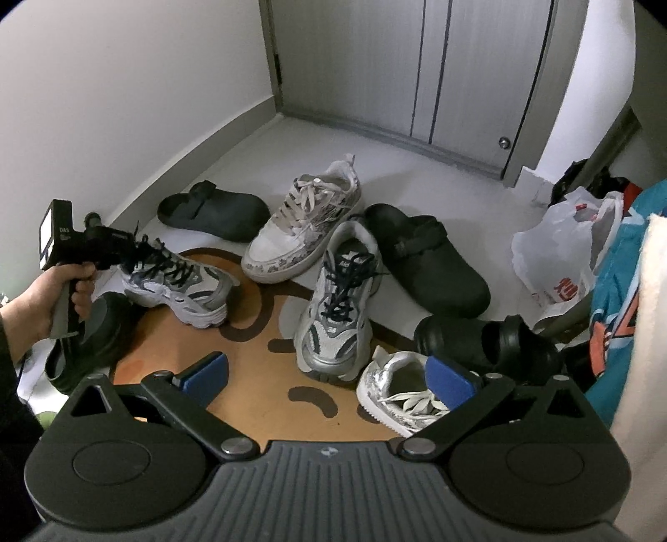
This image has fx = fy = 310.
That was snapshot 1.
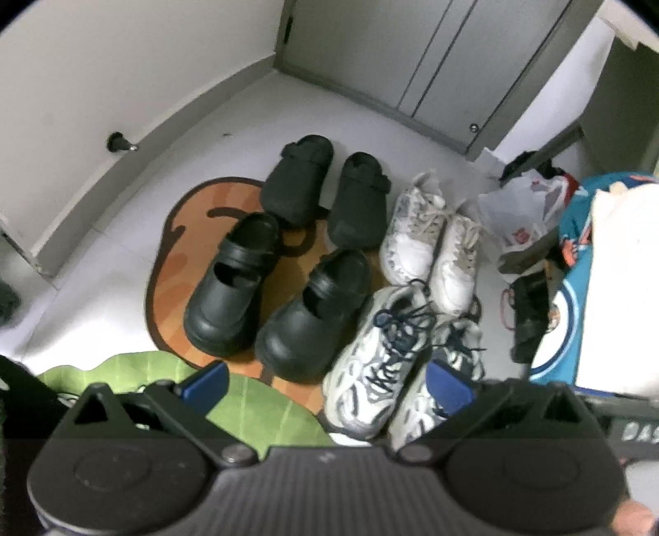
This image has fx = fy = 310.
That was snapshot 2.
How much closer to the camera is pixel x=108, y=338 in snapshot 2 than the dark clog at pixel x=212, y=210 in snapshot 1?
15.1 centimeters.

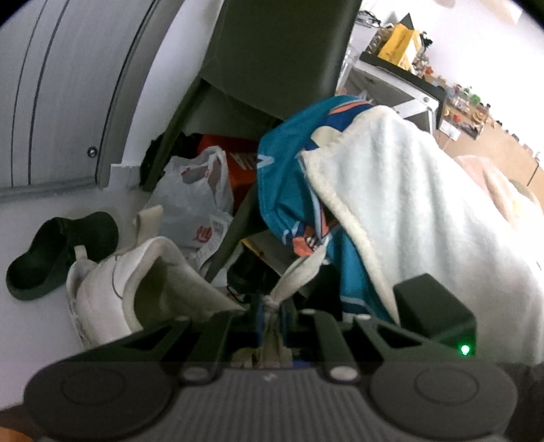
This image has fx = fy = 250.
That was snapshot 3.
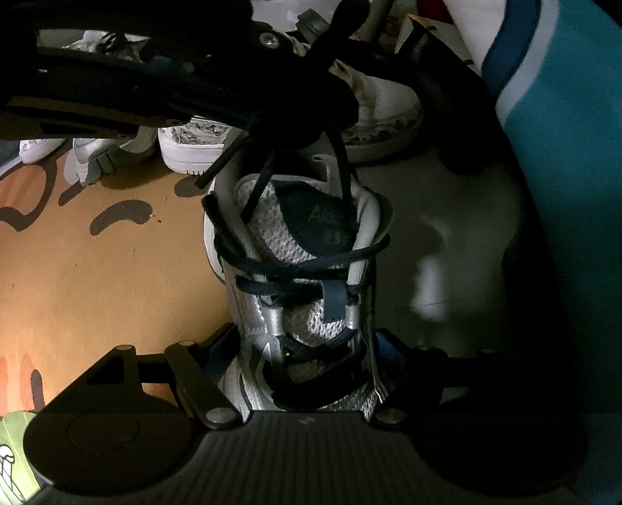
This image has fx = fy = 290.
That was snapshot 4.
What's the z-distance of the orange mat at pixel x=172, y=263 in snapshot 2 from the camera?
About 50.4 centimeters.

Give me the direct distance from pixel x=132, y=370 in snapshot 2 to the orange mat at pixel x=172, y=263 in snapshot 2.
About 20.4 centimeters.

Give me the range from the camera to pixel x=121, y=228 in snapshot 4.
About 24.6 centimeters.

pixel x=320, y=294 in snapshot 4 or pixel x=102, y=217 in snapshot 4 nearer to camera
Pixel x=320, y=294 in snapshot 4.

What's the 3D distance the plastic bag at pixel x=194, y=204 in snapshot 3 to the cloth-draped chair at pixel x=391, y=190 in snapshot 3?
About 37.3 centimeters.

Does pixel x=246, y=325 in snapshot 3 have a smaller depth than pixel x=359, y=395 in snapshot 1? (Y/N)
Y.

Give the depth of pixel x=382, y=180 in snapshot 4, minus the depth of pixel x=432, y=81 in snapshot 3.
-90.9 centimeters.

